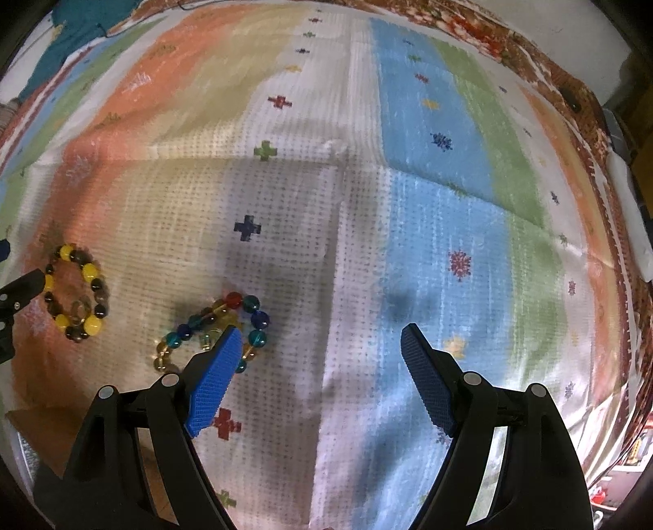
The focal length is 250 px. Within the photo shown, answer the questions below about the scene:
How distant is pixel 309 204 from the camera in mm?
150

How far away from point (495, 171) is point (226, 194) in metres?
0.240

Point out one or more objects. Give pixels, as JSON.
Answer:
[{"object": "yellow bracelet", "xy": [77, 297]}]

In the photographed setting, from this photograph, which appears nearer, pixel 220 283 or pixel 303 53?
pixel 220 283

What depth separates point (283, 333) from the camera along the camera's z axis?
13.0 centimetres

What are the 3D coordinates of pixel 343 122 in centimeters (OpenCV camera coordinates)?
(1.4, -11.2, 17.3)

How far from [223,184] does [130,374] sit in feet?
0.450

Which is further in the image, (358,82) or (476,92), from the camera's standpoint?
(476,92)

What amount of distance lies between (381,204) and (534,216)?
186mm

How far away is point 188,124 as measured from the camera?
0.155 metres

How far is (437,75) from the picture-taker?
229 mm

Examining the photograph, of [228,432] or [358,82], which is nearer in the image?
[228,432]

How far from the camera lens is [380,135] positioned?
0.176 meters

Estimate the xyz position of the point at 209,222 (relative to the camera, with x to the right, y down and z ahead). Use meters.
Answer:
(-0.071, -0.027, 0.140)

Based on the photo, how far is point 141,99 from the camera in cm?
16.0

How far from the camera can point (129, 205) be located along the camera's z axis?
0.135 meters

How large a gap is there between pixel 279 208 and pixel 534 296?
0.737 feet

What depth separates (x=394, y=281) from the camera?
146 mm
